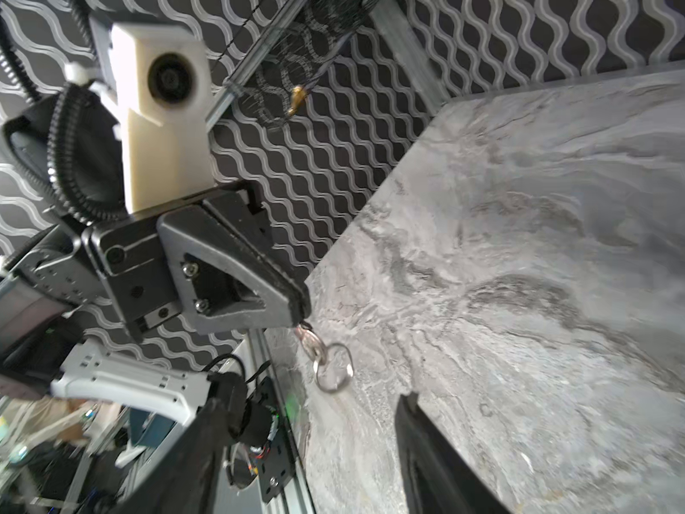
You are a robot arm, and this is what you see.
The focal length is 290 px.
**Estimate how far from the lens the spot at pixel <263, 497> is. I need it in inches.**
17.4 in

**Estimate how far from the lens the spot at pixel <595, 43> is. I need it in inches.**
18.9 in

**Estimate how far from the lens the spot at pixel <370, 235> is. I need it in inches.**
25.4 in

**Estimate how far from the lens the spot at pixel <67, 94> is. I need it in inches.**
5.2 in

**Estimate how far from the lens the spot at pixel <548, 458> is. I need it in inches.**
11.2 in

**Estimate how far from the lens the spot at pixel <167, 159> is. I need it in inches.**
5.3 in

